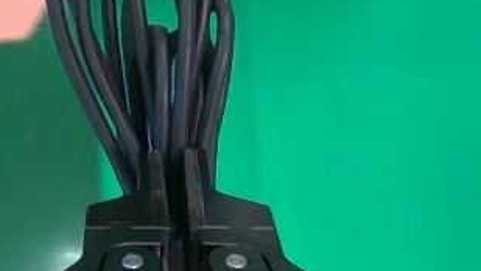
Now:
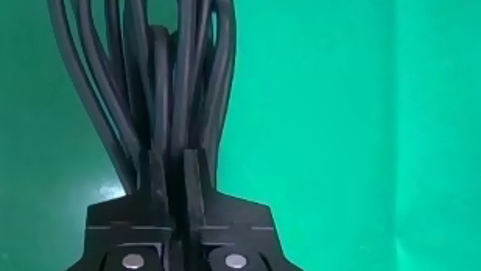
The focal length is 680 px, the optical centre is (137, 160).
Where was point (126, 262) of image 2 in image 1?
on the gripper
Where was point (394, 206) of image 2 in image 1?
out of view
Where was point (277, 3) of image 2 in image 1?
hidden
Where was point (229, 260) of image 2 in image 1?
on the gripper
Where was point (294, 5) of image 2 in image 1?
hidden
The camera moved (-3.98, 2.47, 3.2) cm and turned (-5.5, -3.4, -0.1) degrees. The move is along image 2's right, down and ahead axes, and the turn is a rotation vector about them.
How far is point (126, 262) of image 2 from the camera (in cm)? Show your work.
In image 1: it moves with the camera, so can't triangulate
Depth by eye ≈ 12.3 cm
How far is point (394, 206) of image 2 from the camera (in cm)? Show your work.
In image 1: out of view, so can't triangulate
Depth by eye ≈ 37.3 cm
